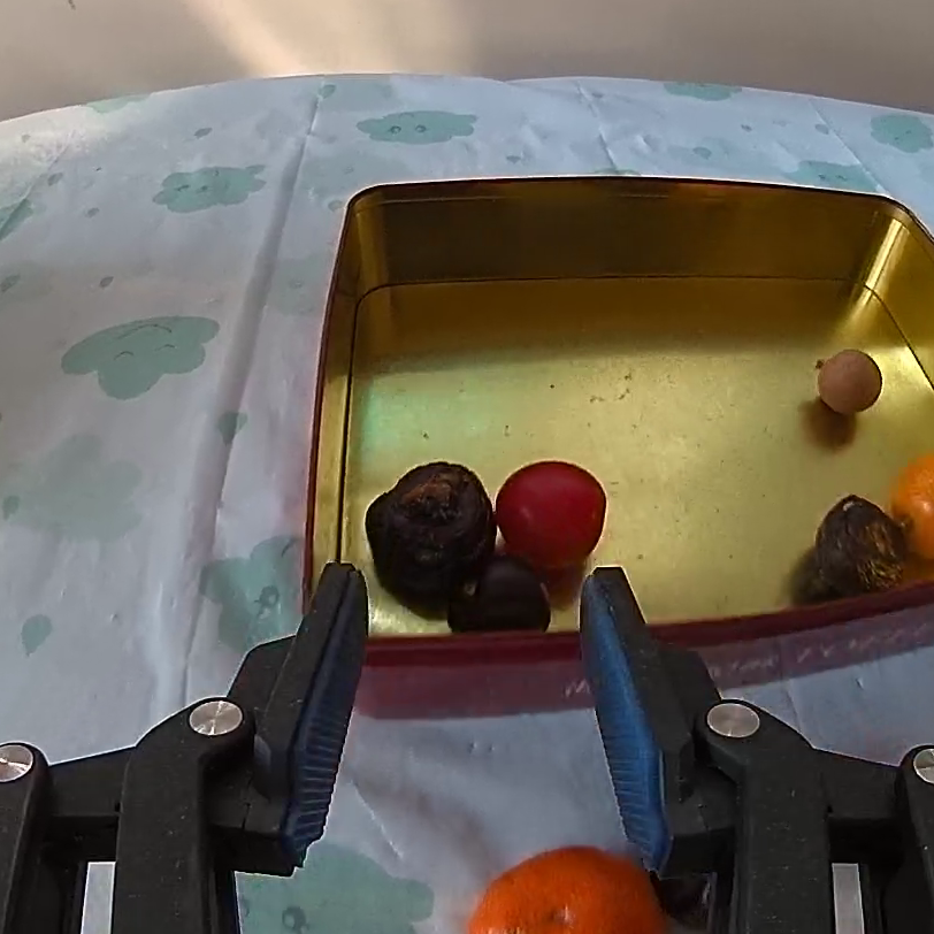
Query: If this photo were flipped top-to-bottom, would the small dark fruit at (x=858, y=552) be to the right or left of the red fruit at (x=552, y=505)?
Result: right
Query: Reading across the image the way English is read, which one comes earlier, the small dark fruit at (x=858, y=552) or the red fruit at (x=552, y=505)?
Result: the red fruit
